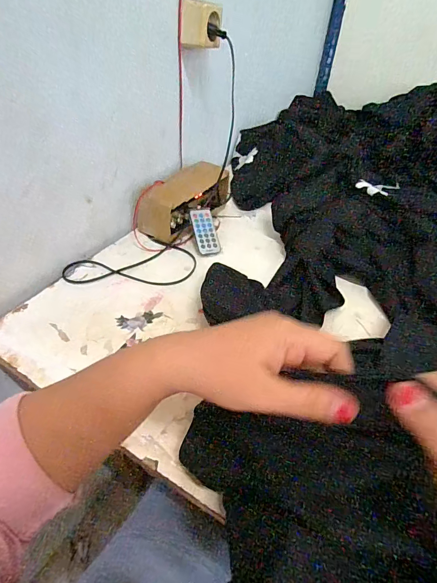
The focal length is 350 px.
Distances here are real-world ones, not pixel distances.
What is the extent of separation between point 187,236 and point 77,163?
211 mm

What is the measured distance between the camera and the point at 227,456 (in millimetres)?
352

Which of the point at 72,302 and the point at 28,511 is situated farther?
the point at 72,302

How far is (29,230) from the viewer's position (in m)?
0.474

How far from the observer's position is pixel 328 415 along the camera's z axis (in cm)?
21.6

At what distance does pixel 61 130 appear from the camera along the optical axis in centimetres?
45.1

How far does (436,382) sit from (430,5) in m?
1.172

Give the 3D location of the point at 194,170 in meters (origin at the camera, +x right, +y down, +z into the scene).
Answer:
(-0.044, -0.226, 0.659)

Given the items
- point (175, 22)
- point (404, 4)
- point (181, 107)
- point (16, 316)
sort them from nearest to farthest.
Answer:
point (16, 316) < point (175, 22) < point (181, 107) < point (404, 4)

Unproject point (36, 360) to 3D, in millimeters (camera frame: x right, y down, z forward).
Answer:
(-222, 84, 430)

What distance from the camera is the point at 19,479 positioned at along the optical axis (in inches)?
9.50

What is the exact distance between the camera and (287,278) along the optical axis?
56.2cm

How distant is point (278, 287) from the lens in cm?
54.4

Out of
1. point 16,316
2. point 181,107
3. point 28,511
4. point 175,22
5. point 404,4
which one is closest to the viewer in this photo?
point 28,511

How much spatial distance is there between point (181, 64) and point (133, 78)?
0.109m

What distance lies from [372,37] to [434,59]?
18.5 cm

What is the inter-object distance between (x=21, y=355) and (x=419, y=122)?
3.075 feet

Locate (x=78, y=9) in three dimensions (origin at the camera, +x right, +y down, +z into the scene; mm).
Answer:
(-164, -331, 414)

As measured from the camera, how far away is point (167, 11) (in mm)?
518

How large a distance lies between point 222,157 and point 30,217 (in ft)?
1.563

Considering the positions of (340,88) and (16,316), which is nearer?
(16,316)

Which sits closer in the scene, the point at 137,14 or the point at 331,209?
the point at 137,14

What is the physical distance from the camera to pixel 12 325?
1.523 feet
